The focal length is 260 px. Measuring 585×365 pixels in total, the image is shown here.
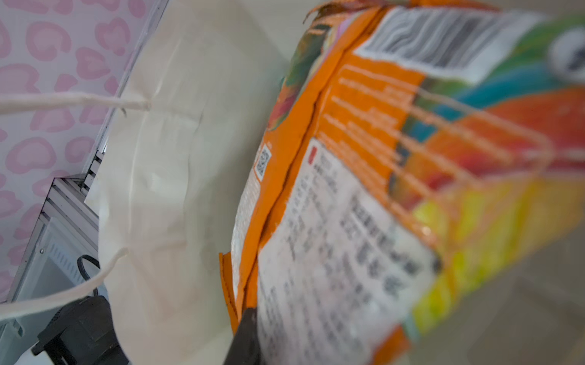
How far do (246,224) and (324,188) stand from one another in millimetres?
50

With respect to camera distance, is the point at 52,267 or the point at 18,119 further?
the point at 52,267

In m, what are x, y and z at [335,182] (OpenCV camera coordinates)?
(0.011, 0.000, 0.069)

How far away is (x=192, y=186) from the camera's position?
176mm

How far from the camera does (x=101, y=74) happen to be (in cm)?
45.9

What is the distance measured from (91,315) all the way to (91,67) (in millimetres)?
397

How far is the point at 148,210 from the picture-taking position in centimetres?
15.0

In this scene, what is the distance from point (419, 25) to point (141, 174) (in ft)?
0.479

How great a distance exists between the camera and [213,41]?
0.142m

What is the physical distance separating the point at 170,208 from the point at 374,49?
147 mm

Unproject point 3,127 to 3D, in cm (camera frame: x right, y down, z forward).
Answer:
(-46.0, -8.3, 37.3)

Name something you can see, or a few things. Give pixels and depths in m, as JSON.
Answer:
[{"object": "orange snack pouch", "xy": [367, 184], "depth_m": 0.060}]

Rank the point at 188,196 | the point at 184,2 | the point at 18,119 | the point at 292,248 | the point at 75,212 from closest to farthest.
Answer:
the point at 292,248, the point at 184,2, the point at 188,196, the point at 18,119, the point at 75,212

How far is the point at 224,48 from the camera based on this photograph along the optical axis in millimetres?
150

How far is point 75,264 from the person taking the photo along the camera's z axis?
457mm

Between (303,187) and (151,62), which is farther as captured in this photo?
(151,62)

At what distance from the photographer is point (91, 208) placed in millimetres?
455

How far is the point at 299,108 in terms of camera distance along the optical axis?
89 mm
